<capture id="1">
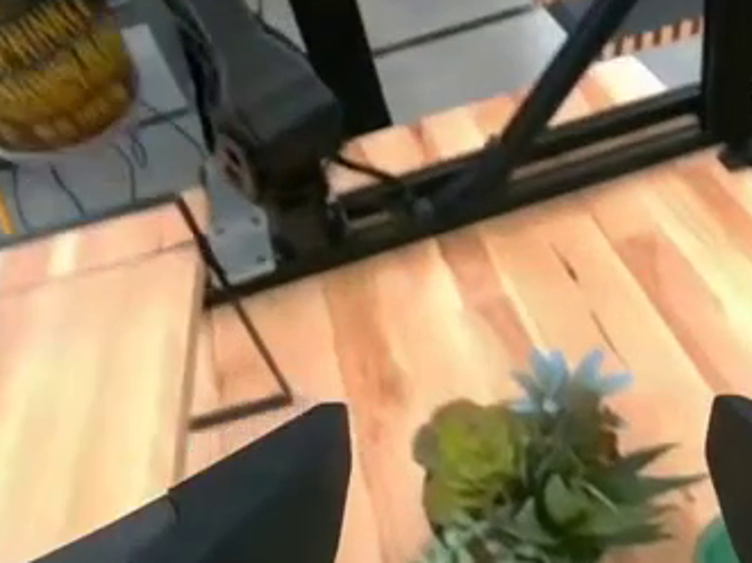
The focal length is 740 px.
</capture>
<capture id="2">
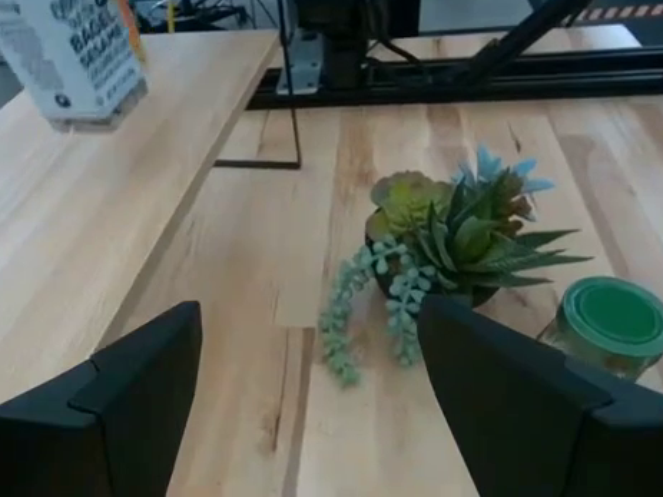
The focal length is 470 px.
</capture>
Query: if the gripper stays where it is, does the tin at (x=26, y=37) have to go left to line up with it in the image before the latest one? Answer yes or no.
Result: no
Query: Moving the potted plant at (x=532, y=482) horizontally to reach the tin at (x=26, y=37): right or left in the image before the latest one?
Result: left
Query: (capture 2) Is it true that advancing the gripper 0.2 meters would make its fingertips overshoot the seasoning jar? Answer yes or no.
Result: yes
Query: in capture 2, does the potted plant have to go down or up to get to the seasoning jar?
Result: down
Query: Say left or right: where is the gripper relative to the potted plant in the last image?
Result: left
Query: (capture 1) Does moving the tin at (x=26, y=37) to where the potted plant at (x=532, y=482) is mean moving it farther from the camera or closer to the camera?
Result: farther
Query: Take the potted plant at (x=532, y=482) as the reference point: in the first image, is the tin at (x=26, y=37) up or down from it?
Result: up
